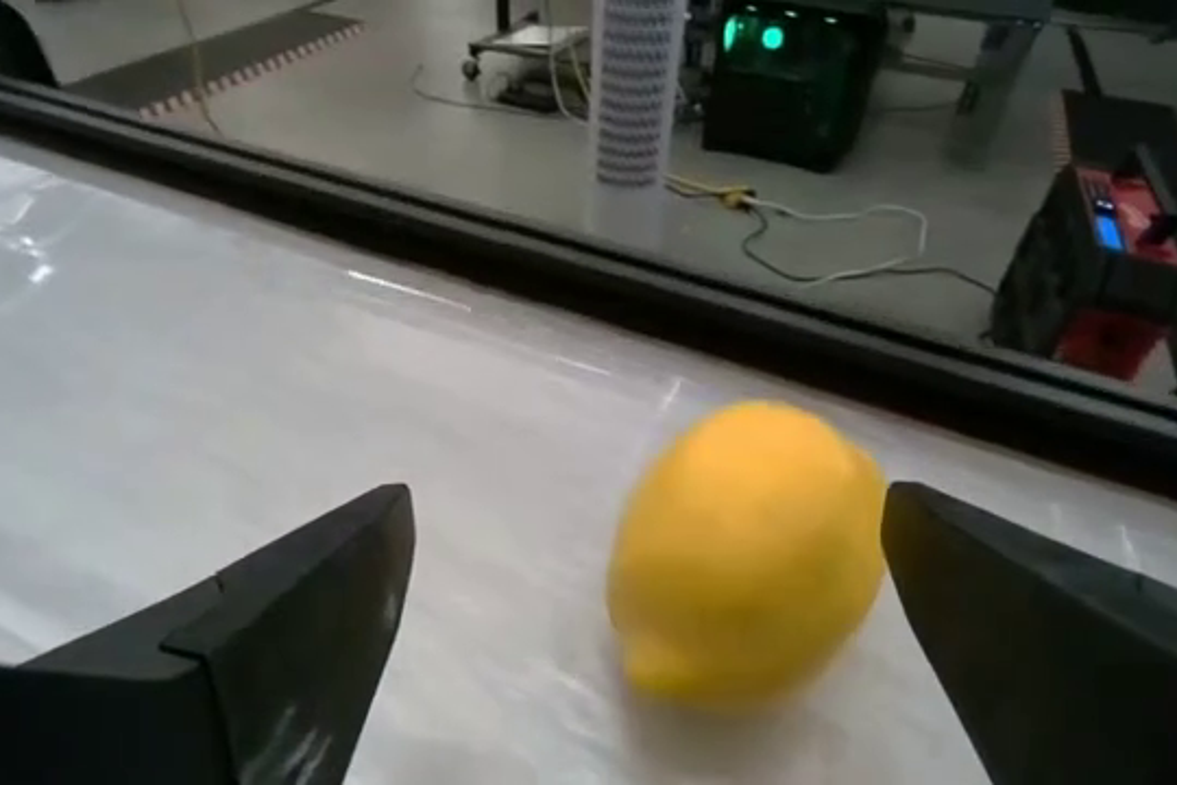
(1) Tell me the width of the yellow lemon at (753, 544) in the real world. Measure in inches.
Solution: Looks like 2.1 in.
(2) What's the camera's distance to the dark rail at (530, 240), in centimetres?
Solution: That's 25.5 cm.
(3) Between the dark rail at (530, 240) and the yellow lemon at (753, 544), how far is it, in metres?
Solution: Roughly 0.161 m.
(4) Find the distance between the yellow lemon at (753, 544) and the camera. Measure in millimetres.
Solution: Its depth is about 126 mm.
